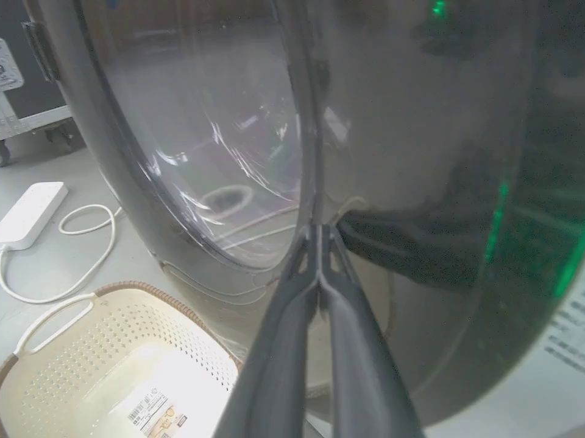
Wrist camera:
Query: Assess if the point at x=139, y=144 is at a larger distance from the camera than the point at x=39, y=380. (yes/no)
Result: No
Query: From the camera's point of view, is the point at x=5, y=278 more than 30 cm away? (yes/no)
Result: Yes
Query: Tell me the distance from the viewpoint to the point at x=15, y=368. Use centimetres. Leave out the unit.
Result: 39.7
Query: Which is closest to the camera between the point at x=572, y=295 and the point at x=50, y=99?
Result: point at x=572, y=295
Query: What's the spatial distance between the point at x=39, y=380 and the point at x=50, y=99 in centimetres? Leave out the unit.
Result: 83.9
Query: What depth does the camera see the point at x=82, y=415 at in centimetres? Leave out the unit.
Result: 47.6
